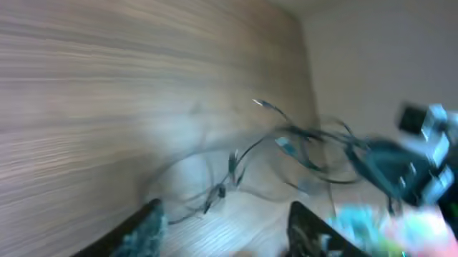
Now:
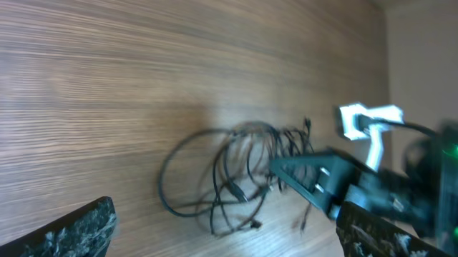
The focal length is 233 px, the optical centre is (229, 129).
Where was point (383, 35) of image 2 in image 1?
[301, 40]
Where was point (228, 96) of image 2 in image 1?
[191, 103]
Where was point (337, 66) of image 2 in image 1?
[271, 69]
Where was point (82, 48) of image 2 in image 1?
[64, 73]
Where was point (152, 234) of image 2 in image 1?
hidden
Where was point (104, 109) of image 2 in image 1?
[91, 126]
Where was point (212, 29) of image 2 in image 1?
[170, 47]
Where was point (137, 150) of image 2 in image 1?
[124, 159]
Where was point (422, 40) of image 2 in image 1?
[329, 43]
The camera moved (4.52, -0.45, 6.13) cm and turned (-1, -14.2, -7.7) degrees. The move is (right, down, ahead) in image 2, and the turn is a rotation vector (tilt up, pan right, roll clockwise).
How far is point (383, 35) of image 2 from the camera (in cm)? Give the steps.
In image 1: (301, 40)
Lens distortion: small
With the camera's turn undone = (301, 40) rotated by (1, 14.2, 7.7) degrees = (386, 40)
Parallax in y = 40 - 35 = 5 px, too small to triangulate
Depth by eye ~ 75.0 cm
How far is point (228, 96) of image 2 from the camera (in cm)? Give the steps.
In image 1: (191, 103)
Lens distortion: small
With the camera's turn undone = (191, 103) rotated by (1, 14.2, 7.7) degrees = (253, 98)
Parallax in x = 253 - 228 = 25 px
Pixels from centre = 253 - 229 = 24 px
Depth = (focal length * move right - pixels from centre * move ahead) / parallax = (233 * 4.52 - 24 * 6.13) / 25 = (1053.16 - 147.12) / 25 = 906.04 / 25 = 36.2 cm
